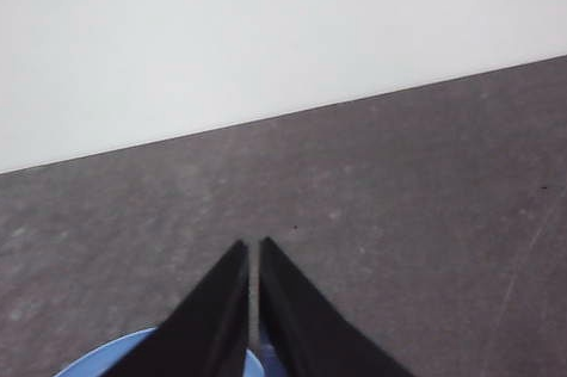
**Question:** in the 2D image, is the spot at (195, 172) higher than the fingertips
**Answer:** Yes.

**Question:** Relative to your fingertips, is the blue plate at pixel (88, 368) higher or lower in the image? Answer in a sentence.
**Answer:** The blue plate at pixel (88, 368) is lower in the image.

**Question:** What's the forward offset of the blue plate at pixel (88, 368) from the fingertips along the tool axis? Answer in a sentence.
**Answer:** Along the gripper's pointing direction, the blue plate at pixel (88, 368) lies ahead of the fingertips by 21.4 cm.

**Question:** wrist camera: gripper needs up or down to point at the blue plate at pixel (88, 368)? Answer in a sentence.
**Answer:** From the wrist cam's viewpoint, getting the tool on the blue plate at pixel (88, 368) means going down.

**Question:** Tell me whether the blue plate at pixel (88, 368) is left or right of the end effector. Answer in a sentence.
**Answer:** The side of the gripper that the blue plate at pixel (88, 368) is on is the left.

